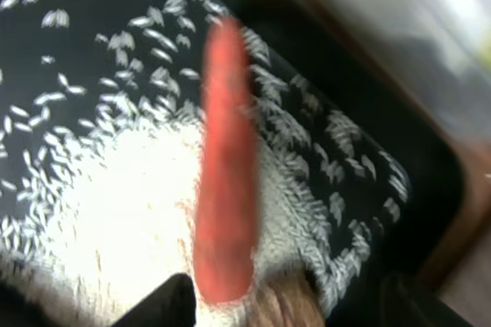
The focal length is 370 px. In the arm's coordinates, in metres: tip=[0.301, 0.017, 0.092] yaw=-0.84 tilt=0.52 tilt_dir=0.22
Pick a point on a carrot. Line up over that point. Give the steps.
Carrot: at (224, 239)
Spot straight below the gripper: (242, 235)
Gap right in the picture ≈ -0.008 m
Gap up in the picture ≈ 0.000 m
Picture right, in the arm's axes = (cos(yaw), sin(yaw)) = (cos(-0.84), sin(-0.84)) = (0.667, -0.745)
Picture up, in the arm's axes = (-sin(yaw), cos(yaw)) = (0.745, 0.667)
Move = gap right × picture right + gap up × picture up = -0.008 × (0.667, -0.745) + 0.000 × (0.745, 0.667) = (-0.005, 0.006) m
Target = tip + move = (0.301, 0.017) + (-0.005, 0.006) = (0.296, 0.023) m
Distance to move = √((-0.005)² + 0.006²) = 0.008 m
Lined up to begin with (within 0.02 m)? 0.008 < 0.02, so yes
